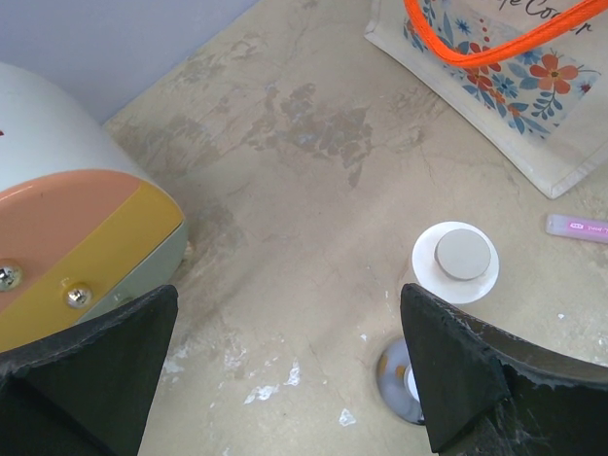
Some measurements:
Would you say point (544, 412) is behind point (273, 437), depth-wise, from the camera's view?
no
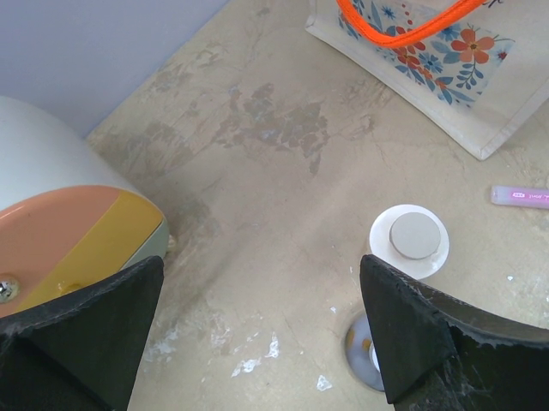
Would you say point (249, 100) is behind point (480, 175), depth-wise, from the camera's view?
yes
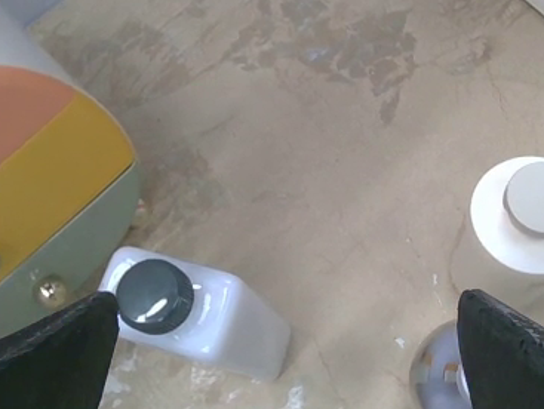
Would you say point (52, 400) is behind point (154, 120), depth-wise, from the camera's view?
no
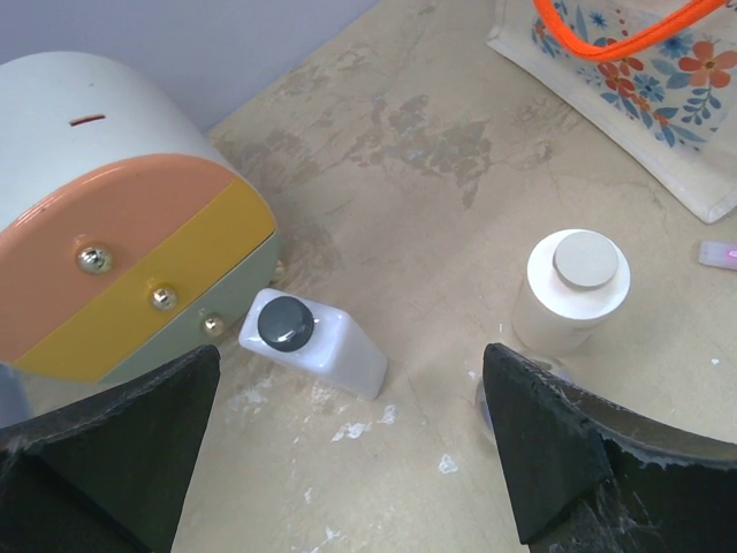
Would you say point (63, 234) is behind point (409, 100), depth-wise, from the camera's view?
no
